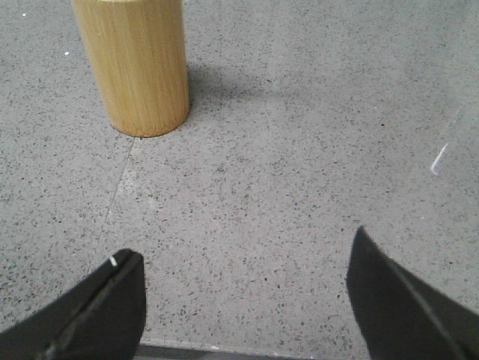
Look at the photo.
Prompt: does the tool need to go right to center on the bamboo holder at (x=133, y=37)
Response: no

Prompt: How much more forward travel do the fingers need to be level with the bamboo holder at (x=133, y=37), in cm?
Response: 18 centimetres

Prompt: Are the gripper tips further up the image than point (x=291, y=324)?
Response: yes

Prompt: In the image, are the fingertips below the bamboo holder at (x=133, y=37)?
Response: yes

